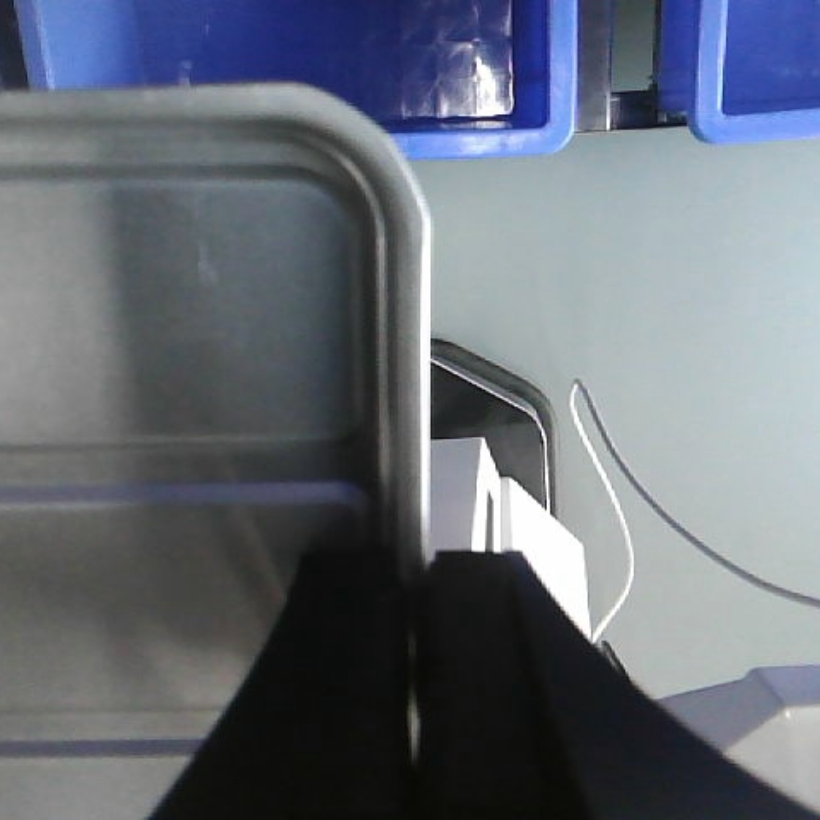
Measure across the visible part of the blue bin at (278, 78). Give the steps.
Physical size ≈ 34.0 cm
Edge pixels: (29, 78), (574, 78)
Apparent size = 574 − 29 = 545 px
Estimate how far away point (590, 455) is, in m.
1.37
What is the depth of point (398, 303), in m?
0.11
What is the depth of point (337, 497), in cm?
11.0
